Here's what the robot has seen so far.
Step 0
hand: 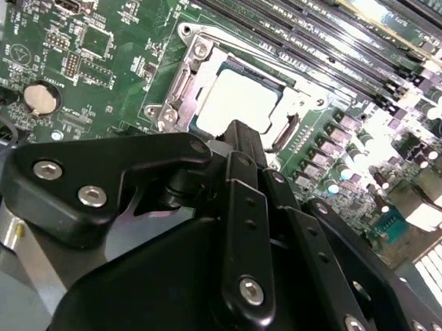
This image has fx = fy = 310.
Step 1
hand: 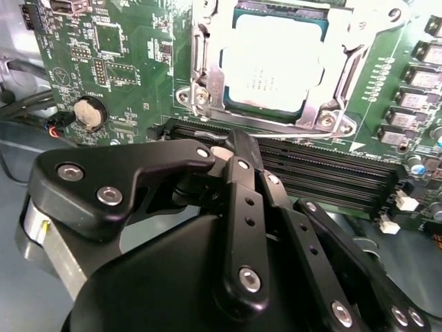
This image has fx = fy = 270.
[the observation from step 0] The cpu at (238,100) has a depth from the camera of 8 inches.
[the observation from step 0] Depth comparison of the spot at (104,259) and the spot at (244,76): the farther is the spot at (244,76).
